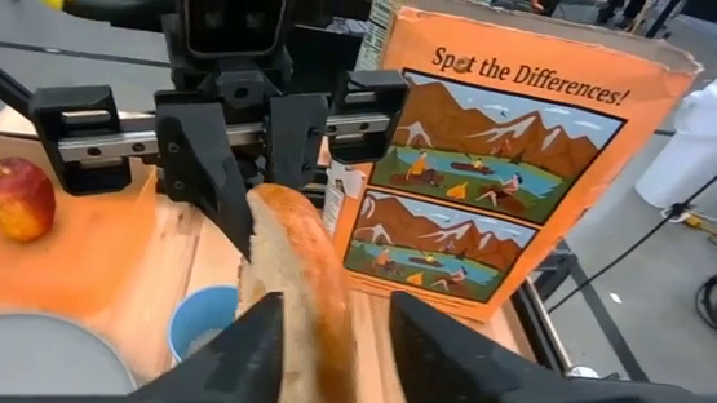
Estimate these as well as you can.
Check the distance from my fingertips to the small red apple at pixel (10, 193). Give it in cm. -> 43.7
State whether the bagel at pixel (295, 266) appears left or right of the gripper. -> left
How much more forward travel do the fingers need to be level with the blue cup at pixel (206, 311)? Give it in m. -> 0.211
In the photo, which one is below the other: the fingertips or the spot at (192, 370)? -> the spot at (192, 370)
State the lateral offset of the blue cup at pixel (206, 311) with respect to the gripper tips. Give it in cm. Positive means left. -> 9.1
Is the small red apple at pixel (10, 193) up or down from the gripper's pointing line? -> down
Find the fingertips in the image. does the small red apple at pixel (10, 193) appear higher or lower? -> higher
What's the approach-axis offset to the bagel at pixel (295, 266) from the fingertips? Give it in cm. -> 0.9
